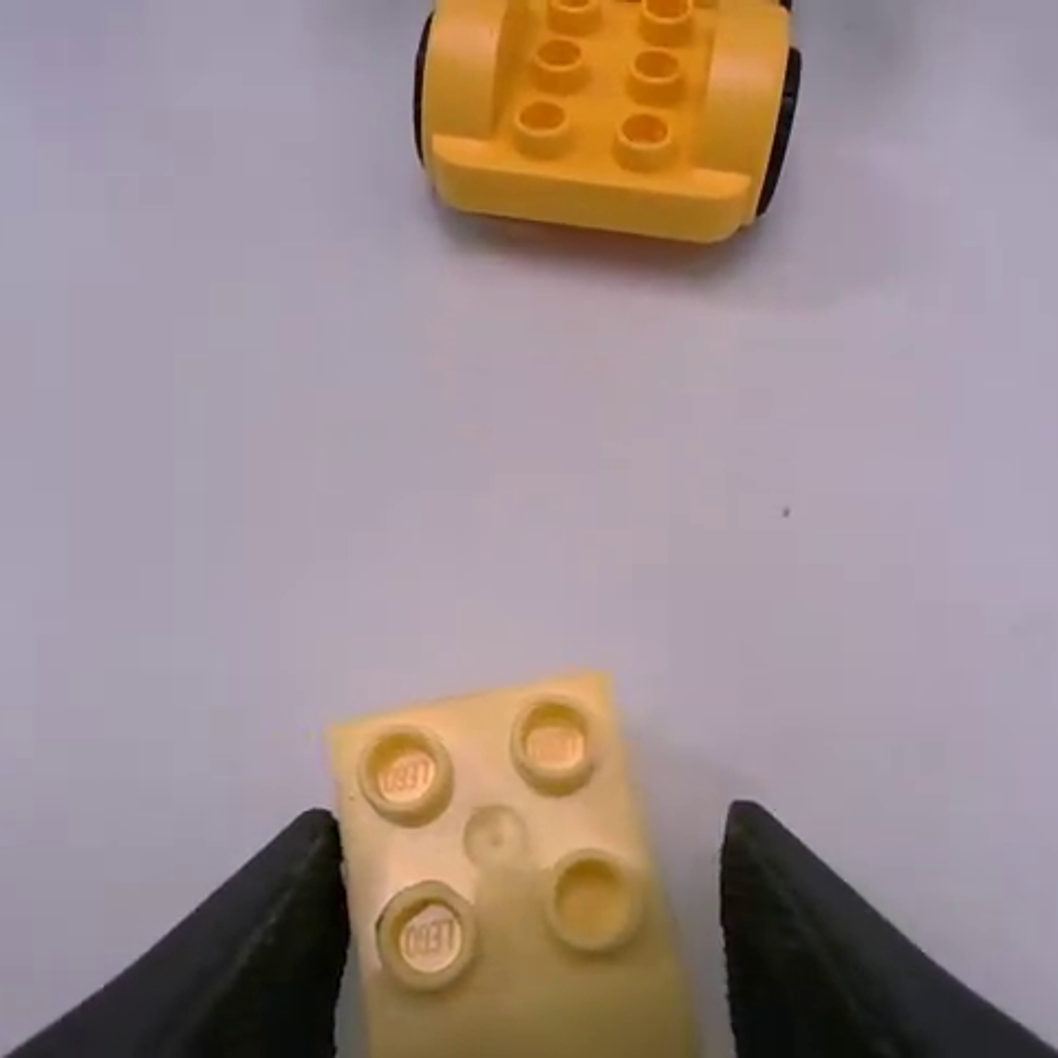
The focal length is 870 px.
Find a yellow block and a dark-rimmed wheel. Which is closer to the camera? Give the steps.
Yellow block: at (510, 913), depth ≈ 8.5 cm
Dark-rimmed wheel: at (794, 56), depth ≈ 13.5 cm
Compare the depths: 8.5 < 13.5
Closer: yellow block
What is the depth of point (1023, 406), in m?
0.14
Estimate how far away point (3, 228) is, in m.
0.15
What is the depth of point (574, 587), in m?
0.12
